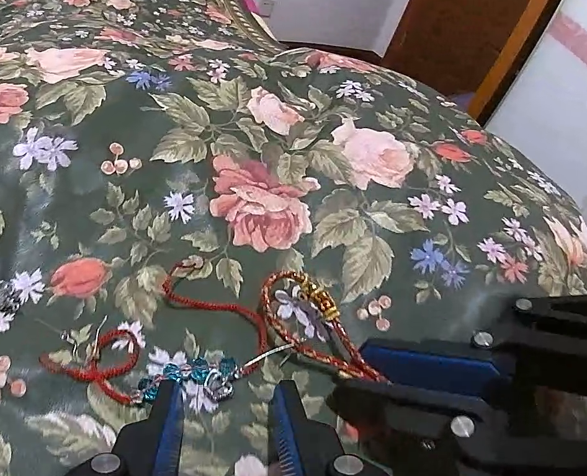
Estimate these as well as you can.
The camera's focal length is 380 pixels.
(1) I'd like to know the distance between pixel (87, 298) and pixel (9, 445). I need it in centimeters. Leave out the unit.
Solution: 6.2
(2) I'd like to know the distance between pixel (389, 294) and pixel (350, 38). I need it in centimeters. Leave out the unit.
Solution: 221.2
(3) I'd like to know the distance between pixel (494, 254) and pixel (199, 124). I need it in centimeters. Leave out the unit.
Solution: 15.4
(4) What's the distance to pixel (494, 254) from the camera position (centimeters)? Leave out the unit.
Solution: 15.4
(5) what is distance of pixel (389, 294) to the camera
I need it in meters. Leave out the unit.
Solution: 0.154
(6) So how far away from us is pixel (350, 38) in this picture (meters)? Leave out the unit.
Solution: 1.991
